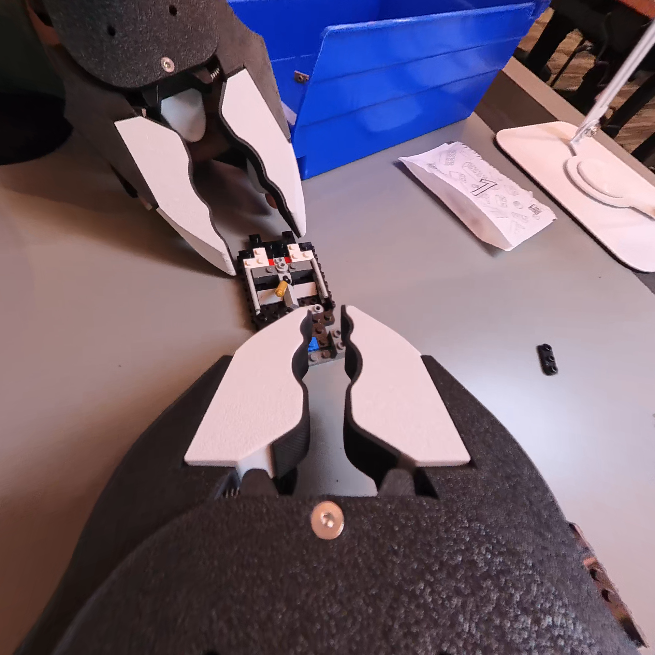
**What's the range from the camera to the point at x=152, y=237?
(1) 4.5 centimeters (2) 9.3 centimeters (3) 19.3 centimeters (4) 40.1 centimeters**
3

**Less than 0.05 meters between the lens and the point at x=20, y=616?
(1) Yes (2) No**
2

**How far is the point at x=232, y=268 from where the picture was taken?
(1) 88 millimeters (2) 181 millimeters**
2

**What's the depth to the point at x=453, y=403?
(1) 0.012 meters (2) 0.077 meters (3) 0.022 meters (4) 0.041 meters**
2

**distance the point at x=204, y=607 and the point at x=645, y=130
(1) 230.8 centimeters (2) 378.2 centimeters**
2

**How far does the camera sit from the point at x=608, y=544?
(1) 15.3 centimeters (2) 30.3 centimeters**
1

